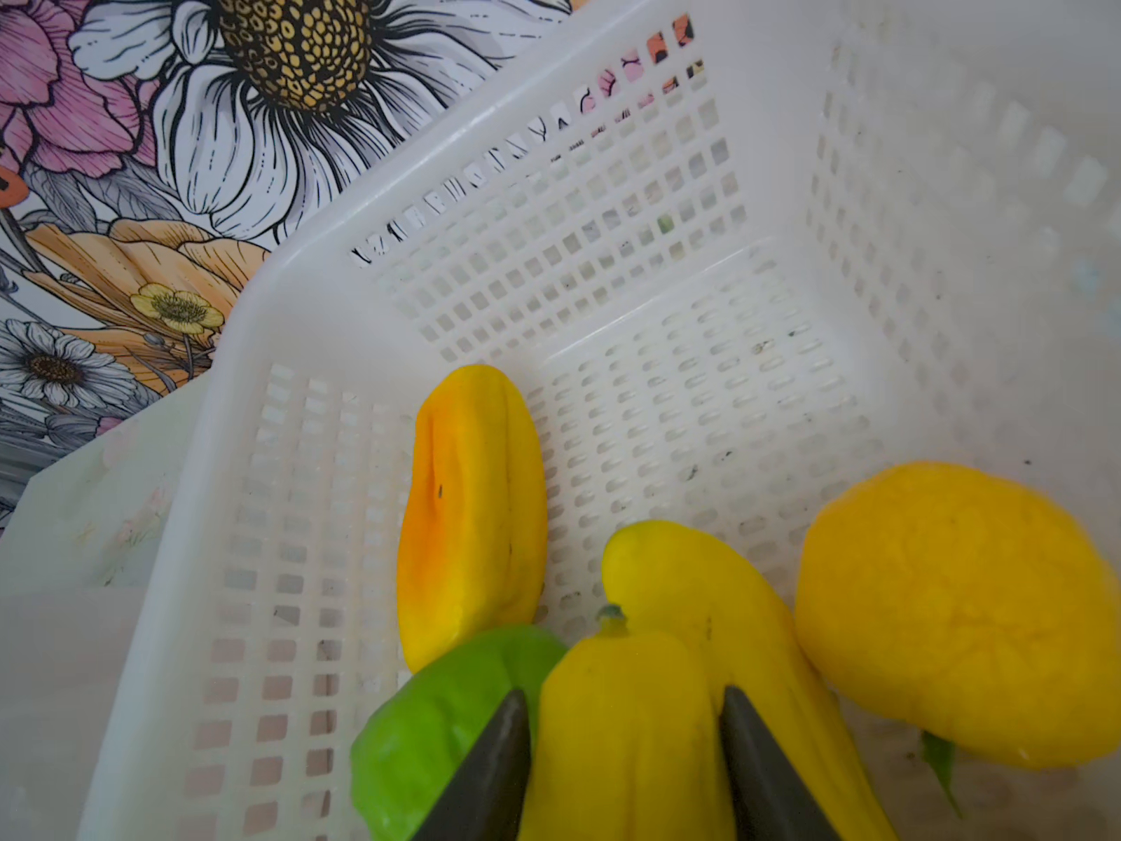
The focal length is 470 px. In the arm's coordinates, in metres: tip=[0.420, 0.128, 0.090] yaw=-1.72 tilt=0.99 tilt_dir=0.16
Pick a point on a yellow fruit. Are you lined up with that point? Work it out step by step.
Yellow fruit: pixel (627, 727)
Where the gripper would land if lowered straight down: (618, 715)
Error right in the picture ≈ 0.010 m
Error up in the picture ≈ 0.000 m
Picture right, in the arm's axes = (cos(yaw), sin(yaw)) = (cos(-1.72), sin(-1.72)) = (-0.149, -0.989)
Picture up, in the arm's axes = (-sin(yaw), cos(yaw)) = (0.989, -0.149)
Move = error right × picture right + error up × picture up = 0.010 × (-0.149, -0.989) + 0.000 × (0.989, -0.149) = (-0.001, -0.010) m
Target = tip + move = (0.420, 0.128) + (-0.001, -0.010) = (0.419, 0.118) m
Length of the move = √((-0.001)² + (-0.010)²) = 0.010 m
Lined up (within 0.02 m)? 0.010 < 0.02, so yes
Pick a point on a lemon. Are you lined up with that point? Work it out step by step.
Lemon: pixel (961, 619)
Where the gripper would land if lowered straight down: (618, 715)
Error right in the picture ≈ 0.066 m
Error up in the picture ≈ 0.016 m
Picture right, in the arm's axes = (cos(yaw), sin(yaw)) = (cos(-1.72), sin(-1.72)) = (-0.149, -0.989)
Picture up, in the arm's axes = (-sin(yaw), cos(yaw)) = (0.989, -0.149)
Move = error right × picture right + error up × picture up = 0.066 × (-0.149, -0.989) + 0.016 × (0.989, -0.149) = (0.006, -0.068) m
Target = tip + move = (0.420, 0.128) + (0.006, -0.068) = (0.426, 0.060) m
Length of the move = √(0.006² + (-0.068)²) = 0.068 m
Lined up (within 0.02 m)? 0.068 ≥ 0.02, so no
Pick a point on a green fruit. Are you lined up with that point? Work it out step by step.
Green fruit: pixel (438, 727)
Where the gripper would land if lowered straight down: (618, 715)
Error right in the picture ≈ -0.058 m
Error up in the picture ≈ -0.003 m
Picture right, in the arm's axes = (cos(yaw), sin(yaw)) = (cos(-1.72), sin(-1.72)) = (-0.149, -0.989)
Picture up, in the arm's axes = (-sin(yaw), cos(yaw)) = (0.989, -0.149)
Move = error right × picture right + error up × picture up = -0.058 × (-0.149, -0.989) + (-0.003) × (0.989, -0.149) = (0.006, 0.058) m
Target = tip + move = (0.420, 0.128) + (0.006, 0.058) = (0.426, 0.186) m
Length of the move = √(0.006² + 0.058²) = 0.058 m
Lined up (within 0.02 m)? 0.058 ≥ 0.02, so no
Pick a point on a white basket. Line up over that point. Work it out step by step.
White basket: pixel (620, 218)
Where the gripper would land if lowered straight down: (618, 715)
Error right in the picture ≈ -0.016 m
Error up in the picture ≈ 0.183 m
Picture right, in the arm's axes = (cos(yaw), sin(yaw)) = (cos(-1.72), sin(-1.72)) = (-0.149, -0.989)
Picture up, in the arm's axes = (-sin(yaw), cos(yaw)) = (0.989, -0.149)
Move = error right × picture right + error up × picture up = -0.016 × (-0.149, -0.989) + 0.183 × (0.989, -0.149) = (0.183, -0.011) m
Target = tip + move = (0.420, 0.128) + (0.183, -0.011) = (0.603, 0.117) m
Length of the move = √(0.183² + (-0.011)²) = 0.183 m
Lined up to begin with (within 0.02 m)? 0.183 ≥ 0.02, so no
